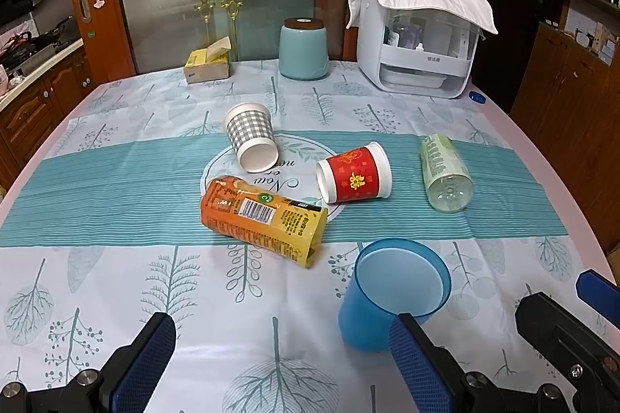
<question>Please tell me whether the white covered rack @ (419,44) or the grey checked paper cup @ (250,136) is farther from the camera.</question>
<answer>That would be the white covered rack.</answer>
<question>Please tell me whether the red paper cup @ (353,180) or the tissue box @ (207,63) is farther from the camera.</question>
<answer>That would be the tissue box.</answer>
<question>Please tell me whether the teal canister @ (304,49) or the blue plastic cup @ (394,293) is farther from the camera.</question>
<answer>That would be the teal canister.</answer>
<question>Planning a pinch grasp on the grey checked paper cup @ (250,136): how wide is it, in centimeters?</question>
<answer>Around 5.8 centimeters across.</answer>
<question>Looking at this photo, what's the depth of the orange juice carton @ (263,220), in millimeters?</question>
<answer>Depth: 283 millimeters.</answer>
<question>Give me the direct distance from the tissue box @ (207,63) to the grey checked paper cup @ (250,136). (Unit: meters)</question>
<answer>Just about 0.361 meters.</answer>
